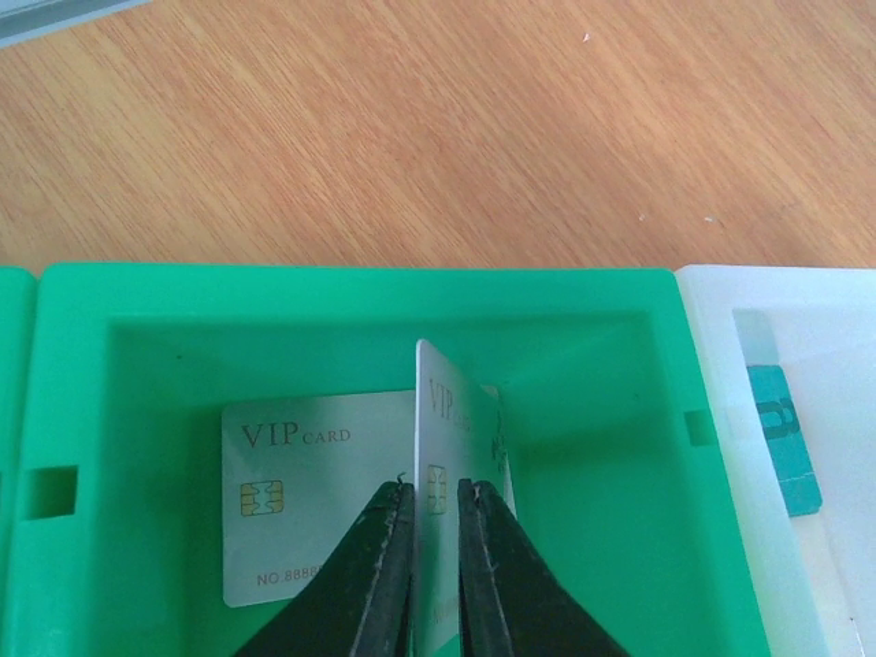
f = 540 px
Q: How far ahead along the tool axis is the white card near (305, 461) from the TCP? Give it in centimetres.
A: ~5.0 centimetres
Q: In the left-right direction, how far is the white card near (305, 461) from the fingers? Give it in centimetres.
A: left by 3.8 centimetres
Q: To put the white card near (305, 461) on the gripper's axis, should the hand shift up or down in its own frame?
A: down
